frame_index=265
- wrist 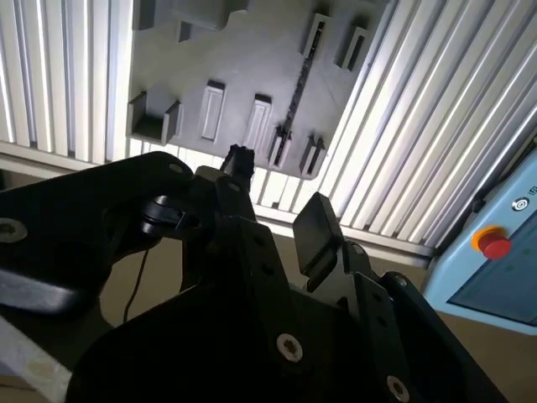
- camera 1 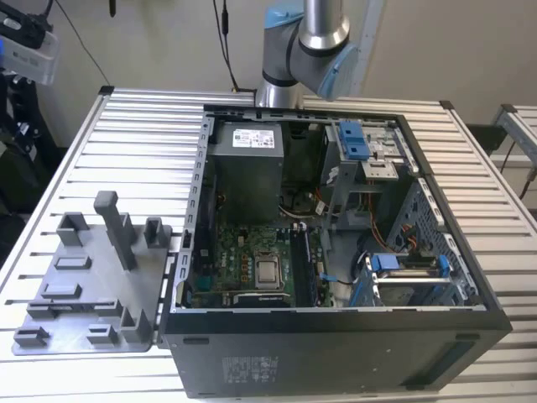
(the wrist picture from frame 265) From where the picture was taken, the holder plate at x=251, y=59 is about 30.7 cm away.
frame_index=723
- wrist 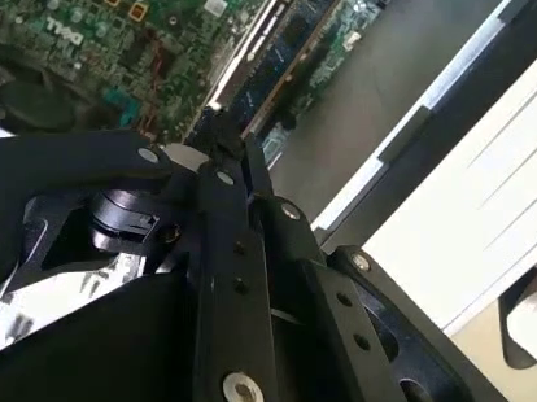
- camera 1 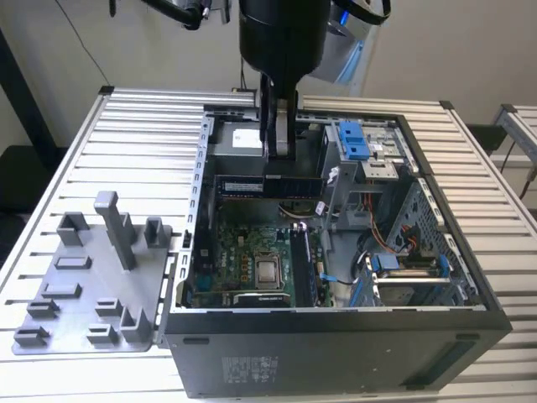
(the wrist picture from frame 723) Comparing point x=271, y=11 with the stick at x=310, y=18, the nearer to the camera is the stick at x=310, y=18.
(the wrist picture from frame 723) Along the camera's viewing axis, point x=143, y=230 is 11.1 cm out.
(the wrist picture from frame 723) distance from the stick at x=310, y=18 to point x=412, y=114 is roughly 10.2 cm
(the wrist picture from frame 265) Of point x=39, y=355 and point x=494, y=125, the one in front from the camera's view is point x=39, y=355.
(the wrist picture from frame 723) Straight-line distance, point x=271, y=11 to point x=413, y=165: 11.7 cm.
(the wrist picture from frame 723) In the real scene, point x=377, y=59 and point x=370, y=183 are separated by 12.1 cm, point to point.
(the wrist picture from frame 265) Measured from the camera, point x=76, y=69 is 32.0 cm away.
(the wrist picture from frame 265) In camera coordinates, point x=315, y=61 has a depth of 30.6 cm.
